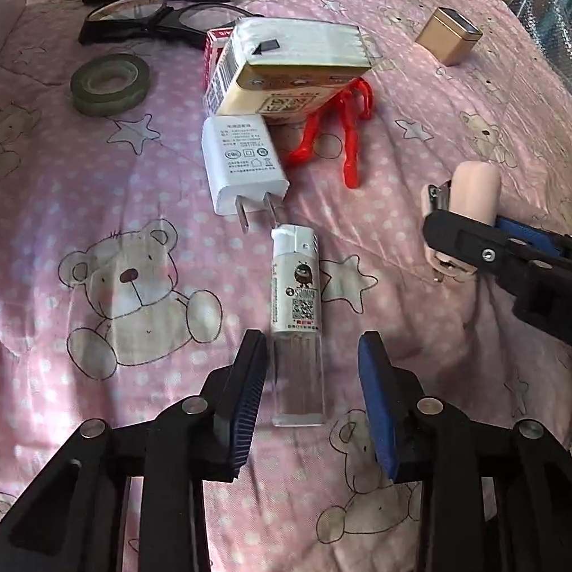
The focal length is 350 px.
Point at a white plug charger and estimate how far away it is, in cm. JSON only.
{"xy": [244, 170], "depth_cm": 13.6}
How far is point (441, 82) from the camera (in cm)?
27.6
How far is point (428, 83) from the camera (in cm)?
26.5
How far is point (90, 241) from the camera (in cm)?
11.9
